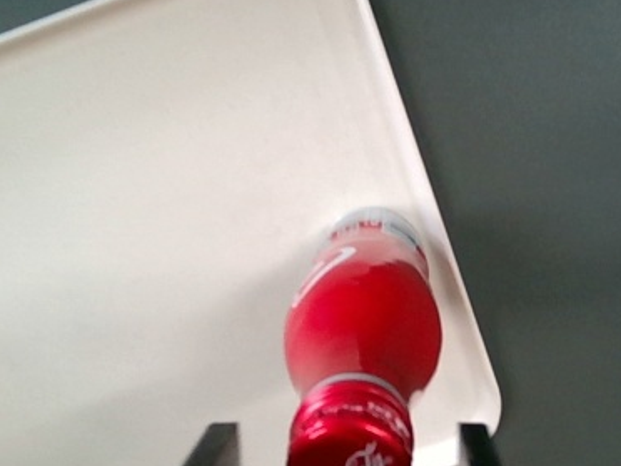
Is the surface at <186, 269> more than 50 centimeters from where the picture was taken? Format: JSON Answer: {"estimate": false}
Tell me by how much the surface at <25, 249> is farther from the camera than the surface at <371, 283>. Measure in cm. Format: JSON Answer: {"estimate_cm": 12.1}
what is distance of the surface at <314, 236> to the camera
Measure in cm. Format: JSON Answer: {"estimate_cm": 31.0}
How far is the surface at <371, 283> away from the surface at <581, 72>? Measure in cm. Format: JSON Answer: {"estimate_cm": 16.5}
